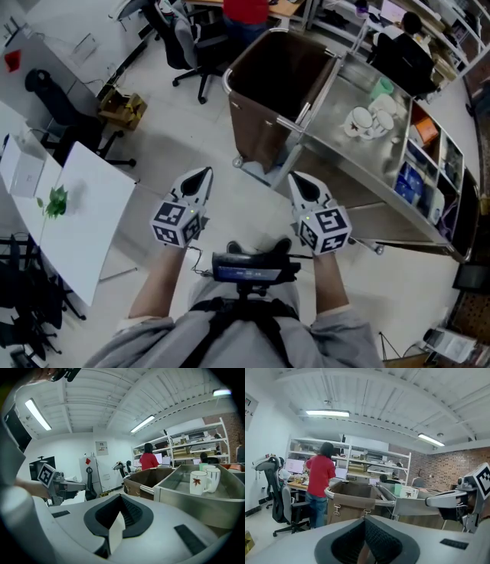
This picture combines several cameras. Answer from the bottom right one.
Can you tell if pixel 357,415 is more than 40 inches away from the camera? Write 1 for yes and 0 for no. 1
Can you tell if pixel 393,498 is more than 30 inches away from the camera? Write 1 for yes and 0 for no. 0
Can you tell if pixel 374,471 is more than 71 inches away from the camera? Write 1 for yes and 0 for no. 1
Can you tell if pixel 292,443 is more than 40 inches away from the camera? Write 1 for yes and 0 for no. 1
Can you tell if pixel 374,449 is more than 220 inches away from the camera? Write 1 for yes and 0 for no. 0
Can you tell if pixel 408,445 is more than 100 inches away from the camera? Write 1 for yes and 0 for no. 1
